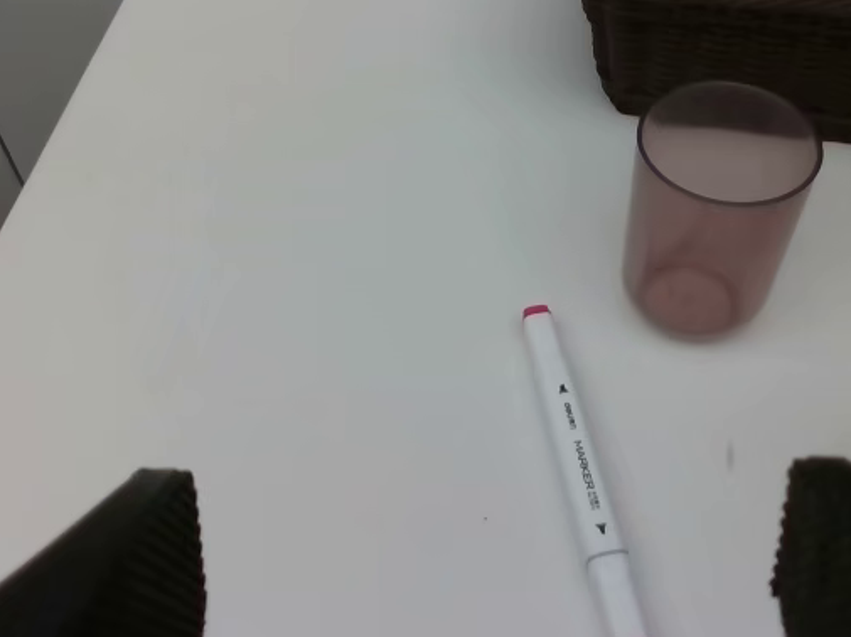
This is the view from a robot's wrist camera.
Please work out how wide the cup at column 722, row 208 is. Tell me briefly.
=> About 0.058 m, judging by the image.
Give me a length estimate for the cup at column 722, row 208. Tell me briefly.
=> My estimate is 0.101 m.
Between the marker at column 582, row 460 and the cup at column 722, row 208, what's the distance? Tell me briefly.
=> Around 0.101 m, point to point.
